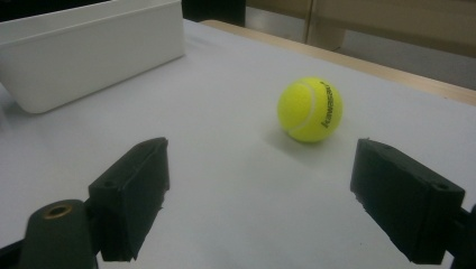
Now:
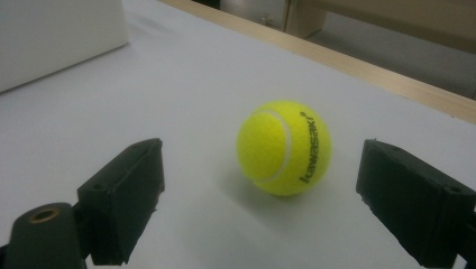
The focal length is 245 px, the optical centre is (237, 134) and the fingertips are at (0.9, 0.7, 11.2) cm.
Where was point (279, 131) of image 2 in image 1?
[306, 92]
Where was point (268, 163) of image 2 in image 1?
[300, 112]
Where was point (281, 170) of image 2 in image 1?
[309, 117]
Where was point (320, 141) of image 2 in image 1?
[334, 99]
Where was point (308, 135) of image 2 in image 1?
[325, 94]
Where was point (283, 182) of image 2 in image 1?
[310, 126]
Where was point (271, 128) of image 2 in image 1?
[301, 91]
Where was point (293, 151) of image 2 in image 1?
[316, 104]
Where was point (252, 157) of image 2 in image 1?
[289, 110]
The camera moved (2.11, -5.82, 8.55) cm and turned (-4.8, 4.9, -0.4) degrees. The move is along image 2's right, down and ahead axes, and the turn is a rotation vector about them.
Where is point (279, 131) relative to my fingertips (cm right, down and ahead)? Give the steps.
In image 1: (306, 92)
Lens distortion: small
With the camera's turn undone = (306, 92) rotated by (4.8, -4.9, 0.4) degrees = (285, 72)
Parallax in y = 72 − 131 = -59 px
Pixels from centre = 72 − 134 = -62 px
Depth = (focal length × move down − pixels from centre × move ahead) / parallax = (245 × (-5.82) − (-62) × 8.55) / (-59) = (-1425.9 − (-530.1)) / (-59) = -895.8 / (-59) = 15.2 cm
Right of the camera = (x − centre x) × depth / focal length = (279 − 237) × 15.2 / 245 = 2.6 cm
Down from the camera = (y − centre y) × depth / focal length = (131 − 134) × 15.2 / 245 = -0.2 cm
Offset = (right, down, depth) − fingertips = (2.6, -0.2, 15.2) − (0.9, 0.7, 11.2) = (1.7, -0.9, 4.0) cm
Is that point where the fingertips would close? no
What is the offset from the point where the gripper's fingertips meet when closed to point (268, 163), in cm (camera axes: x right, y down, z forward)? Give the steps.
In image 1: (300, 112)
Lens distortion: small
With the camera's turn undone = (300, 112) rotated by (4.8, -4.9, 0.4) degrees = (279, 92)
Parallax in y = 92 − 163 = -71 px
Pixels from centre = 92 − 134 = -42 px
Depth = (focal length × move down − pixels from centre × move ahead) / parallax = (245 × (-5.82) − (-42) × 8.55) / (-71) = (-1425.9 − (-359.1)) / (-71) = -1066.8 / (-71) = 15.0 cm
Right of the camera = (x − centre x) × depth / focal length = (268 − 237) × 15.0 / 245 = 1.9 cm
Down from the camera = (y − centre y) × depth / focal length = (163 − 134) × 15.0 / 245 = 1.8 cm
Offset = (right, down, depth) − fingertips = (1.9, 1.8, 15.0) − (0.9, 0.7, 11.2) = (1.0, 1.1, 3.8) cm
Is that point where the fingertips would close? no
